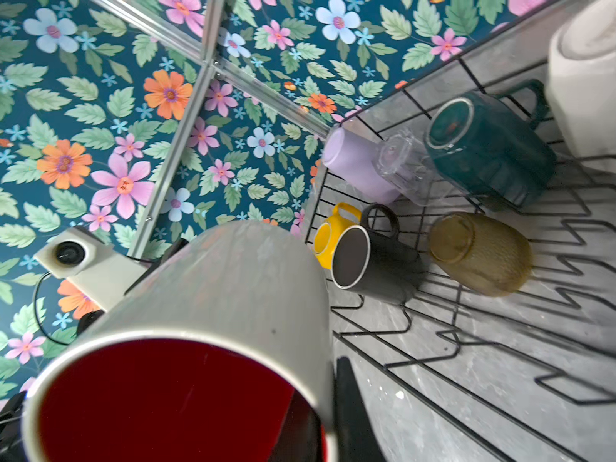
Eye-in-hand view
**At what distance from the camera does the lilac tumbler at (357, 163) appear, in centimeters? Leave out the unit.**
38.7

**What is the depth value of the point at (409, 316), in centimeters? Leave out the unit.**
36.2

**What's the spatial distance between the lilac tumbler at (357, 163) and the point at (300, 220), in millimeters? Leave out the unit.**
515

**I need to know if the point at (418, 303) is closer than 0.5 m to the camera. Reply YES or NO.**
YES.

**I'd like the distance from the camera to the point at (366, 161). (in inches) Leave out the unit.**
15.3

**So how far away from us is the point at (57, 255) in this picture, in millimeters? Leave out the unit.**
241

